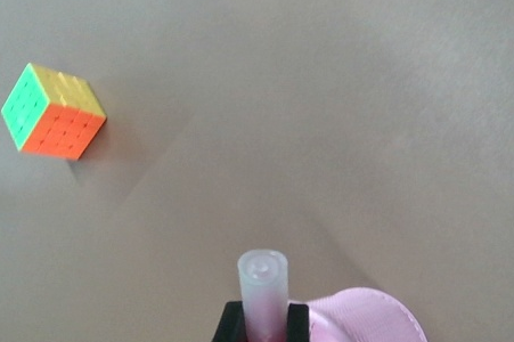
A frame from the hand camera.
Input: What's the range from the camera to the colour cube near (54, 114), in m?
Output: 0.393
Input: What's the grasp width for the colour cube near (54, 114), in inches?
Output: 3.4
